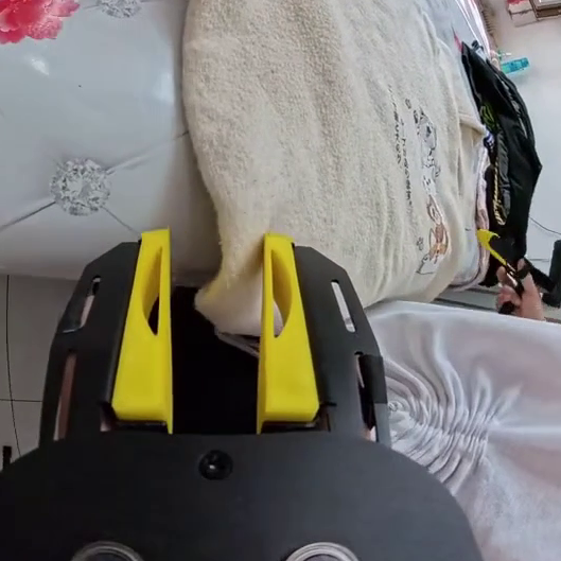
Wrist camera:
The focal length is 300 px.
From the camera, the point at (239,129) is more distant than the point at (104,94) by 6.6 centimeters.
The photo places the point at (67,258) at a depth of 16.5 centimeters.
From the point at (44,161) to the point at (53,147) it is 1.1 centimeters.
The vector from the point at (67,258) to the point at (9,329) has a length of 88.3 centimeters.
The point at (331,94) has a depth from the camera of 27.9 centimeters.
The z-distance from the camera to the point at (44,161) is 13.1 centimeters.
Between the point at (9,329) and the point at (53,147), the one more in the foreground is the point at (53,147).
